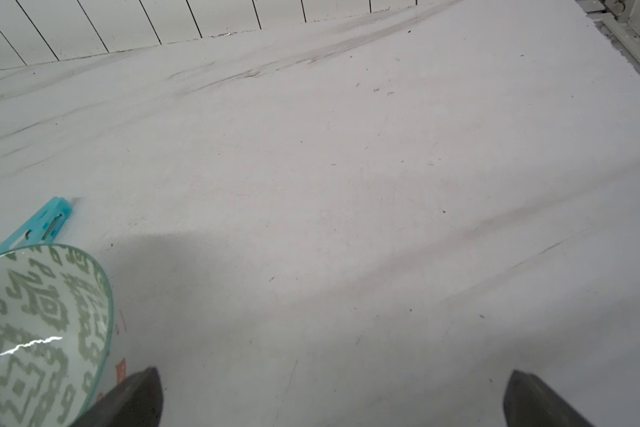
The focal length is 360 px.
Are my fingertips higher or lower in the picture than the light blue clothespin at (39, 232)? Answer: Lower
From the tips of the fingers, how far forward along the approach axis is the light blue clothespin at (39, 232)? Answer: About 14.1 cm
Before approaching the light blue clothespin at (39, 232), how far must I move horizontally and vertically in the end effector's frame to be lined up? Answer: Left: 20.1 cm, down: 4.7 cm
